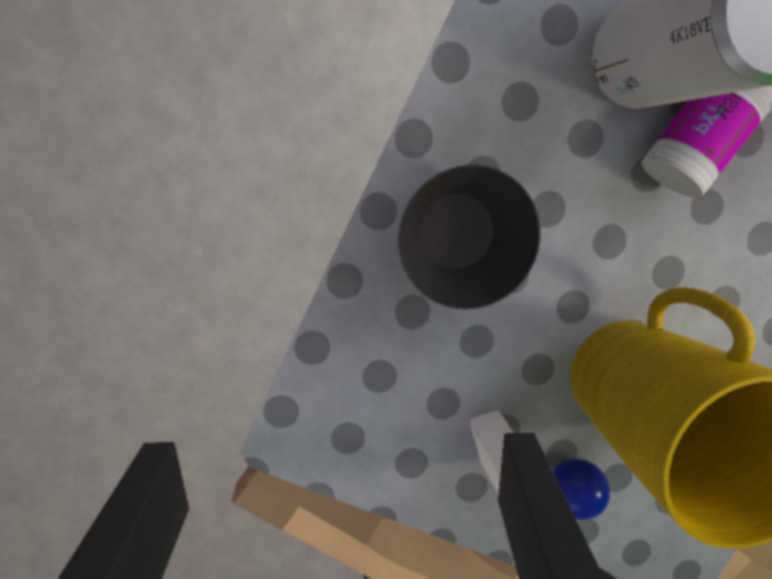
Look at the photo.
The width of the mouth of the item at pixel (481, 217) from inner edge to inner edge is 86 millimetres.
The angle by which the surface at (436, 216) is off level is 0°.
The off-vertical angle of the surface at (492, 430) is 0°.
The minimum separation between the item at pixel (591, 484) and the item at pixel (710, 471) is 26 millimetres.
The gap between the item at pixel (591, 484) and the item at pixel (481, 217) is 147 millimetres.
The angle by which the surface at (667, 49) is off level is 90°.
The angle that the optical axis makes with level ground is 76°.
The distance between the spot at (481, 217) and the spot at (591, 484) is 202 millimetres.
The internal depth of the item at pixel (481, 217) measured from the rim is 36 millimetres.
